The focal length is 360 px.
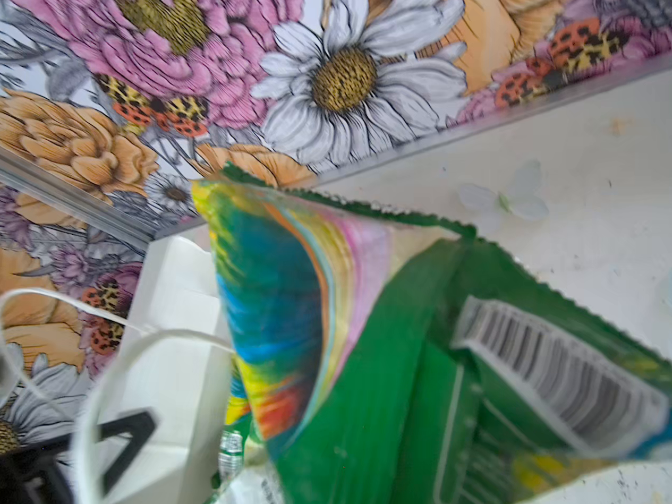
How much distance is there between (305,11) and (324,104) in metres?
0.125

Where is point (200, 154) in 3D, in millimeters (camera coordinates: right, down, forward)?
(-241, -160, 658)

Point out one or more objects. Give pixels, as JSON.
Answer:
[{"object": "green snack packet", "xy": [377, 373]}, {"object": "cord handle", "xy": [90, 428]}]

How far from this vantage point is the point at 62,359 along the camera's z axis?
72.5 cm

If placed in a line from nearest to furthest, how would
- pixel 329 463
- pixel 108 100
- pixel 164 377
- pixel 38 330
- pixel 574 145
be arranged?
pixel 329 463 → pixel 164 377 → pixel 574 145 → pixel 108 100 → pixel 38 330

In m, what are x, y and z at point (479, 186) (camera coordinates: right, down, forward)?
(0.193, -0.080, 0.472)

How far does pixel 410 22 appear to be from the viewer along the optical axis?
42.7 centimetres

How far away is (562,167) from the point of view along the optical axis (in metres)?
0.424

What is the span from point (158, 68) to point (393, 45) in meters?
0.320

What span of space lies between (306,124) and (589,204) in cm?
40.4

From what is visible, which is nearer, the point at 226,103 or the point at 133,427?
the point at 133,427

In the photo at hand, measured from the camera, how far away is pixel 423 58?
1.527 feet

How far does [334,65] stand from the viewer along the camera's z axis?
48.4 cm

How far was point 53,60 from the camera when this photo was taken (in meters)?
0.519

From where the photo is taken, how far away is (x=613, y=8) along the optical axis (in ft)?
1.302

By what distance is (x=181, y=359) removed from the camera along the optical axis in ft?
0.962

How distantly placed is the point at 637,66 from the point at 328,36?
1.271 ft

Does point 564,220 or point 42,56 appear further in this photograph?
point 42,56
